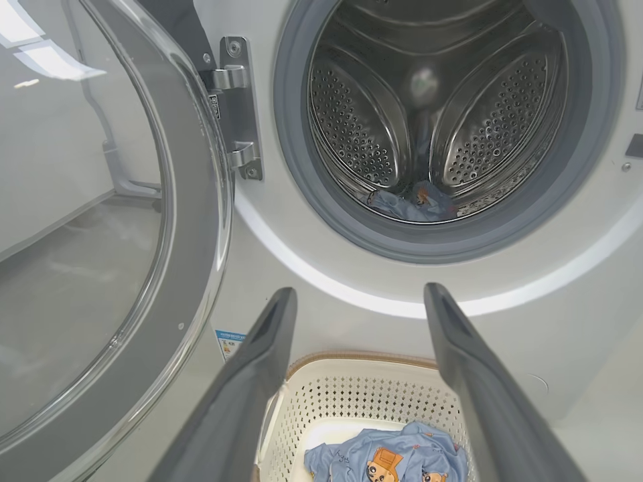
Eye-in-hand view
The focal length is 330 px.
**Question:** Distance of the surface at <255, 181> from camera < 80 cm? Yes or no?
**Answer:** yes

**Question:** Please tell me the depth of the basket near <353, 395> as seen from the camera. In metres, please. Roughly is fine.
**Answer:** 0.52 m

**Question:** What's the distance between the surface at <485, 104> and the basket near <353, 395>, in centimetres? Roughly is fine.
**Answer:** 58 cm

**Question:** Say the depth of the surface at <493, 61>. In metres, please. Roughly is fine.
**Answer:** 0.56 m

